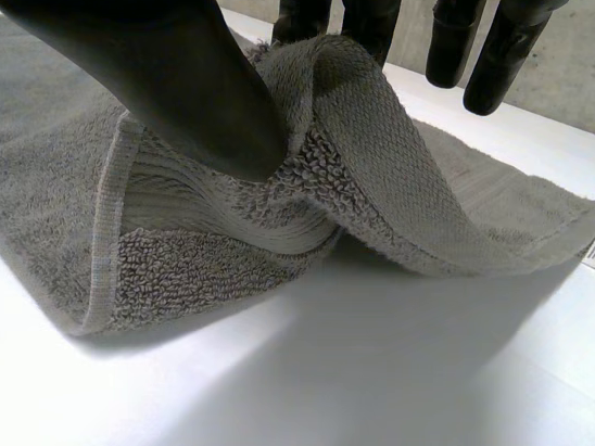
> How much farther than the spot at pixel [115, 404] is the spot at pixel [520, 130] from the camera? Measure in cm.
38.4
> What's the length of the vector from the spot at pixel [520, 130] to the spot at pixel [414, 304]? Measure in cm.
42.8
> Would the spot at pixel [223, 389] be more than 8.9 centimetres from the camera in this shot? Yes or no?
Yes
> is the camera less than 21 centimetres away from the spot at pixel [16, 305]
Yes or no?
Yes
